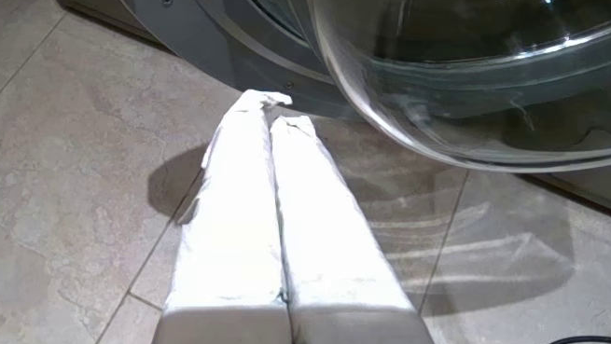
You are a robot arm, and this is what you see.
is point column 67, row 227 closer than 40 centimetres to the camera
no
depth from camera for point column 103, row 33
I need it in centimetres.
The camera is 98.0 centimetres from point column 103, row 33.
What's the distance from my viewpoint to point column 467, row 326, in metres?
Its depth is about 0.816 metres.
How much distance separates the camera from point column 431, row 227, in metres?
About 0.877 metres from the camera.
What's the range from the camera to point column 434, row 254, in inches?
33.8 inches, roughly.
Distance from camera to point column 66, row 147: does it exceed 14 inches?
yes
